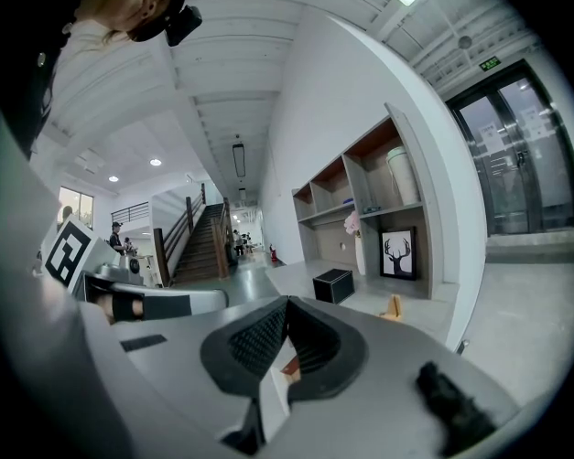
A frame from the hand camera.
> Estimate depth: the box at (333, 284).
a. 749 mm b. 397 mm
b
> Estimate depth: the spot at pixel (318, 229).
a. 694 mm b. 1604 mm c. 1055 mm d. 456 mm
c
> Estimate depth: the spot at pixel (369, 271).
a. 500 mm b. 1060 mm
a
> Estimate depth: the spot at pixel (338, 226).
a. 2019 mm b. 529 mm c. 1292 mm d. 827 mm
d
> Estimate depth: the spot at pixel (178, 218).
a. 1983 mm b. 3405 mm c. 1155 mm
b
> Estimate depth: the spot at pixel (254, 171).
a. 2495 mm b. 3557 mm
b
